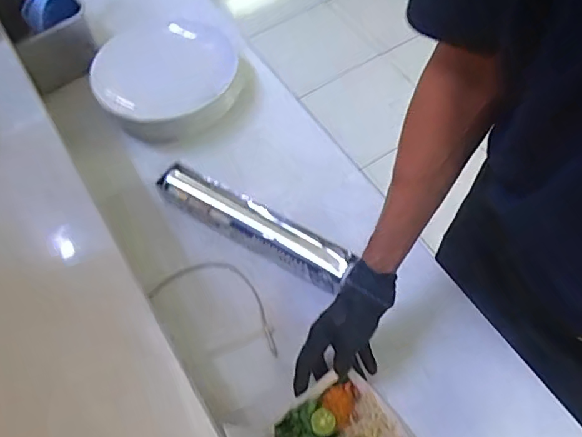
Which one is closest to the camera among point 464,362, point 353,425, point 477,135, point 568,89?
point 568,89

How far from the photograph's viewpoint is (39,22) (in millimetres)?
930

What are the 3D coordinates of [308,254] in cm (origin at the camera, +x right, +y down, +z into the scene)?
(2.6, 5.0, 67.2)

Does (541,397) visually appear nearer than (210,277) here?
Yes

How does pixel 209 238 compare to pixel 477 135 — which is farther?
pixel 209 238

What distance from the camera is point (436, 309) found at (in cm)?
64.5

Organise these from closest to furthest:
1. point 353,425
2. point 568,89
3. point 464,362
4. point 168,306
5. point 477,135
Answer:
point 568,89 < point 477,135 < point 353,425 < point 464,362 < point 168,306

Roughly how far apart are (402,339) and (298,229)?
206 millimetres

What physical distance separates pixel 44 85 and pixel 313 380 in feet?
2.274

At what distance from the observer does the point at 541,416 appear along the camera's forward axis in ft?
1.899

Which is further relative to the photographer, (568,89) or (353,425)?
(353,425)

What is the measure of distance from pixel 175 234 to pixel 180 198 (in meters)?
0.056

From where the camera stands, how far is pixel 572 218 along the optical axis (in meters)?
0.425

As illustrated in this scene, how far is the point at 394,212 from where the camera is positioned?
1.589ft

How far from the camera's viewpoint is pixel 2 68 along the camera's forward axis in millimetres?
624

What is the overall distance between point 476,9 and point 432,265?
1.197 feet

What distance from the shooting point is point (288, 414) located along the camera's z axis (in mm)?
561

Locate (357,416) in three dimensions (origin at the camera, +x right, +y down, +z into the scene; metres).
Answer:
(0.077, 0.227, 0.553)

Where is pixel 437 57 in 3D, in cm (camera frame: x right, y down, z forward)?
(12.8, -14.0, 42.0)

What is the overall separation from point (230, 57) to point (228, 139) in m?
0.167

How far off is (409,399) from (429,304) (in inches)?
4.95

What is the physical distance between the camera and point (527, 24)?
38.9 cm

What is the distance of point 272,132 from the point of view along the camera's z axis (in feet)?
2.824
